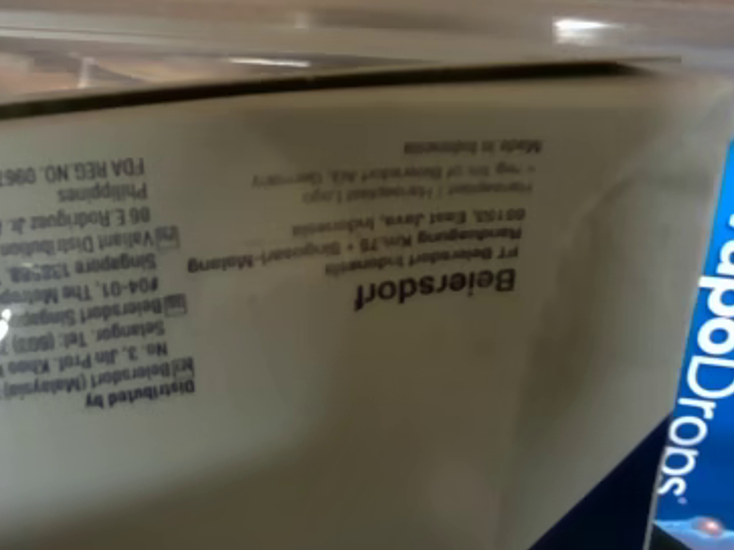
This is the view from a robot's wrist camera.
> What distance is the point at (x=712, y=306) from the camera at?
5.8 in
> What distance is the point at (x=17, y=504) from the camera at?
2.2 in
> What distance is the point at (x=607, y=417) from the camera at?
2.5 in
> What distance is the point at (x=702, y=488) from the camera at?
6.5 in
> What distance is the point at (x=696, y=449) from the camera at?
6.3 in
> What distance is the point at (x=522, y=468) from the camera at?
2.5 in
